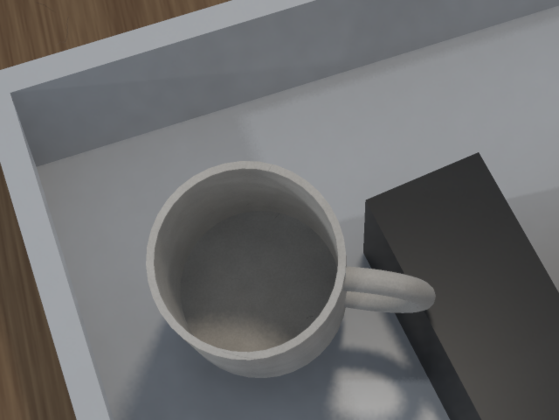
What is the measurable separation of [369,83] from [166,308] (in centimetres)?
22.0

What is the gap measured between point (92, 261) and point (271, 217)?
0.093 metres

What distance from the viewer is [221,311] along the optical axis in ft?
2.396

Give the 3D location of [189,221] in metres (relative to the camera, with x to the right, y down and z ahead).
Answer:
(-0.038, 0.005, 0.689)

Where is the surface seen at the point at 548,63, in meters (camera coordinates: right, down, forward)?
(0.131, -0.072, 0.811)

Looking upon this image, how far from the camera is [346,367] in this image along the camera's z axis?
0.746 metres

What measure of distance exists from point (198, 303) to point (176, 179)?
8.1 centimetres

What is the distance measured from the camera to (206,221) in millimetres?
717

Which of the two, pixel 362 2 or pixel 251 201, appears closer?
pixel 251 201

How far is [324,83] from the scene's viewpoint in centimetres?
80.9

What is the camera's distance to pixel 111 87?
75.4cm

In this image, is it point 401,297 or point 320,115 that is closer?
point 401,297

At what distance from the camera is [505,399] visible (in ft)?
2.228

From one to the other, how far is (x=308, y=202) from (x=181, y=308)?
3.72 inches

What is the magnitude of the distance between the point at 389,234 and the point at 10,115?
0.569ft

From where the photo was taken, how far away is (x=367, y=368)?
2.446ft

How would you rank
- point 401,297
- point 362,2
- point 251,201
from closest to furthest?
1. point 401,297
2. point 251,201
3. point 362,2

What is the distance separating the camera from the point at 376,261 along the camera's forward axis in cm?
74.8

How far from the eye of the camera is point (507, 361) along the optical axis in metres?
0.686

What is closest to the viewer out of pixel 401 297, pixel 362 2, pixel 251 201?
pixel 401 297

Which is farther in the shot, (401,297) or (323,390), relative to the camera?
(323,390)

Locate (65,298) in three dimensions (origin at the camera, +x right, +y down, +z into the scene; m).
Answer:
(-0.088, 0.037, 0.686)

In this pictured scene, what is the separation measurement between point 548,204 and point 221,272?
0.530 feet
